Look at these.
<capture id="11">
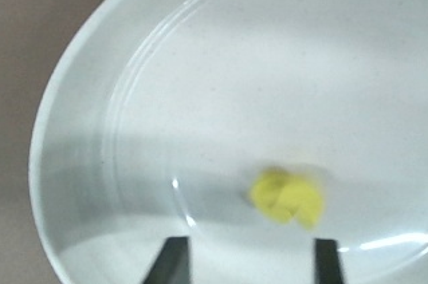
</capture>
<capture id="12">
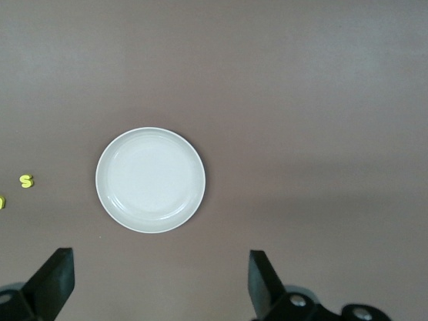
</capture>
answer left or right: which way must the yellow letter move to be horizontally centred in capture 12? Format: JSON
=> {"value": "right"}
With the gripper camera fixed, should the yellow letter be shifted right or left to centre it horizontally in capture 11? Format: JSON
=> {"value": "left"}
